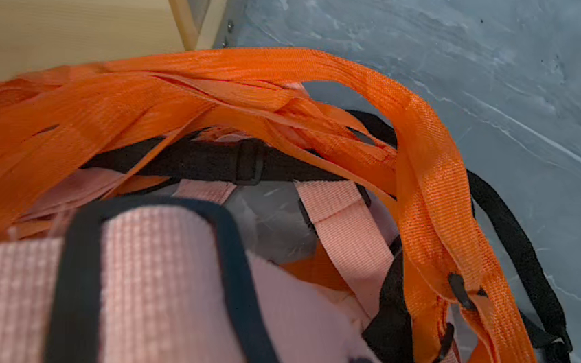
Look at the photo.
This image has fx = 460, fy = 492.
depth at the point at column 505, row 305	21.6 centimetres
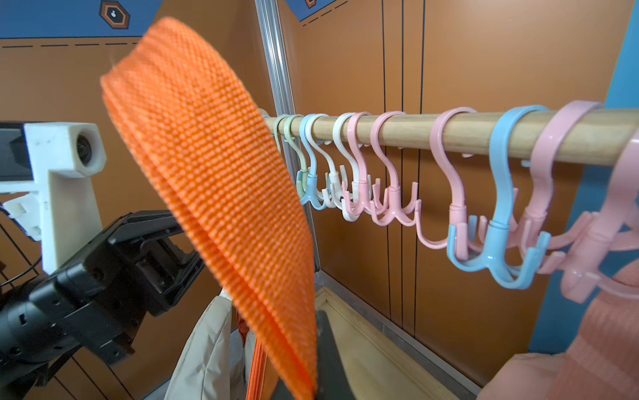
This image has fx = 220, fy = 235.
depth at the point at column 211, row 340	42.5 centimetres
